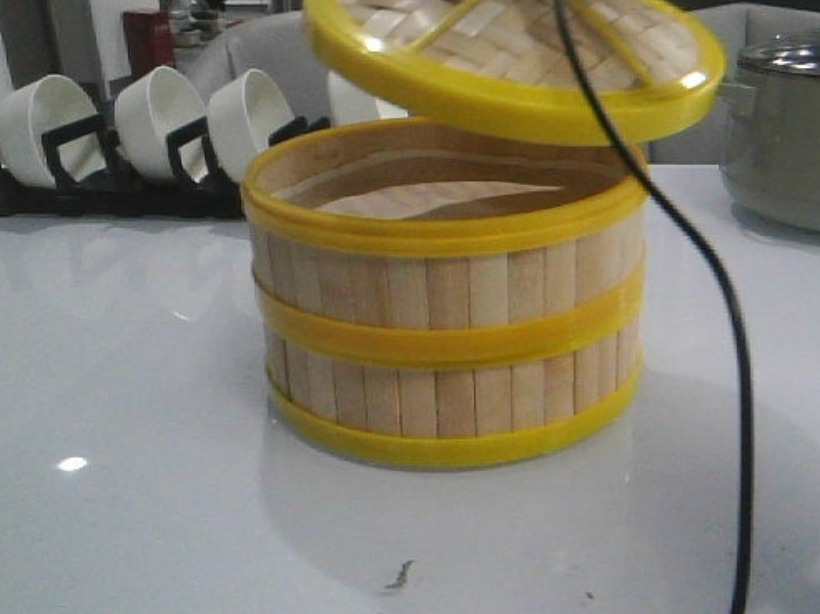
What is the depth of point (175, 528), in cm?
36.7
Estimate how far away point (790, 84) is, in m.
0.669
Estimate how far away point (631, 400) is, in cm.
46.4
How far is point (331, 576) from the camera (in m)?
0.339
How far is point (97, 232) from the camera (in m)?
0.755
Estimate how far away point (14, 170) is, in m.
0.766
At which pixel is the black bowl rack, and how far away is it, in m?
(85, 172), 0.849 m
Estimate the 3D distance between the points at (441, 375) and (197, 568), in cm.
13.3
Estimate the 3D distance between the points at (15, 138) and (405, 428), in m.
0.580
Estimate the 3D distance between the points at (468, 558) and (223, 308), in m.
0.328
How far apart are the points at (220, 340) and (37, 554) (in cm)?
21.2
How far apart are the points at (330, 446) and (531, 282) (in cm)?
13.7
